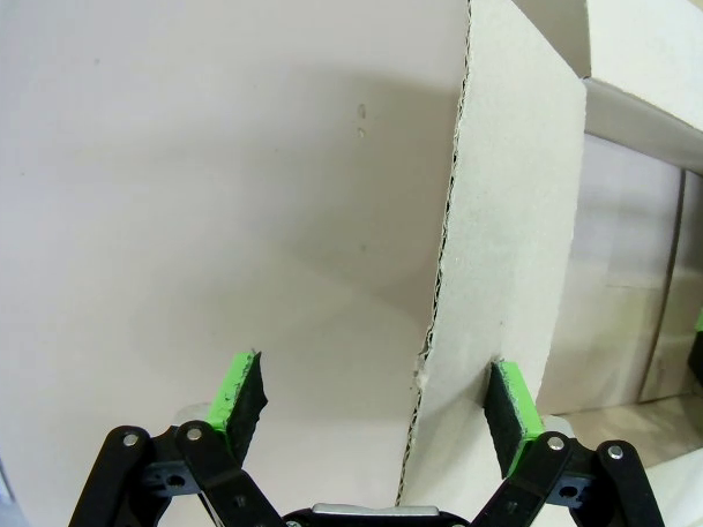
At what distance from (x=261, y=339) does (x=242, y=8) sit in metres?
0.23

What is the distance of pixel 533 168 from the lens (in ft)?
0.45

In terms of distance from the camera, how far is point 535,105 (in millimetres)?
131

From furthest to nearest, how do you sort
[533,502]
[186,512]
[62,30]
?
[186,512] → [62,30] → [533,502]

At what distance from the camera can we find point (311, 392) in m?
0.30

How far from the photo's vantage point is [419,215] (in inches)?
11.22

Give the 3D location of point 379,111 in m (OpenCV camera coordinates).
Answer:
(0.019, -0.102, 0.269)

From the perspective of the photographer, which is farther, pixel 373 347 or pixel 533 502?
pixel 373 347

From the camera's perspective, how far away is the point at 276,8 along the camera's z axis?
24.6 cm

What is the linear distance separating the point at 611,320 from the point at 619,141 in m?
0.16

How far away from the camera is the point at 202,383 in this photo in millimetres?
284

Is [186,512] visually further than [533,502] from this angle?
Yes

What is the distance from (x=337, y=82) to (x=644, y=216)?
28.7cm

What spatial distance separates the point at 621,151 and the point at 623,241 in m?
0.08

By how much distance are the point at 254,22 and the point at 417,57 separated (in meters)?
0.12

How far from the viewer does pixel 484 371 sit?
13.8 cm

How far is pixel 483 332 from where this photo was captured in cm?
13.4

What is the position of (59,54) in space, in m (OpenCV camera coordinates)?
(-0.214, -0.153, 0.225)

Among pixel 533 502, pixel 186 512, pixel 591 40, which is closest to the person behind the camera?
pixel 533 502

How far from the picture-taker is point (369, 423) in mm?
309

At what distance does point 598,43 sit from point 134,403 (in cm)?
38.5

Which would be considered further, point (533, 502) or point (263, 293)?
point (263, 293)

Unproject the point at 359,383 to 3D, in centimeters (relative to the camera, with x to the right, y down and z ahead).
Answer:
(0.6, 8.9, 30.1)
